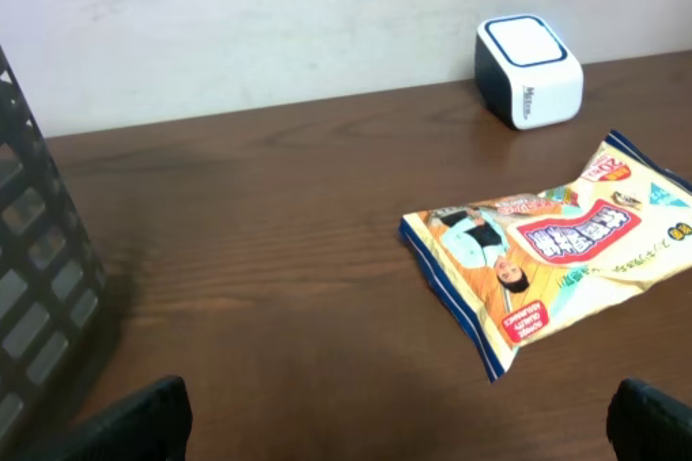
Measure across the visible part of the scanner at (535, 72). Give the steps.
True size ~ 12.3 cm
Edges: (475, 72), (582, 72)
Apparent size = 582 - 475 = 107 px
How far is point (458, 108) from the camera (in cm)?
53.7
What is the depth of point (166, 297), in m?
0.328
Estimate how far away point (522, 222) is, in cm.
31.9
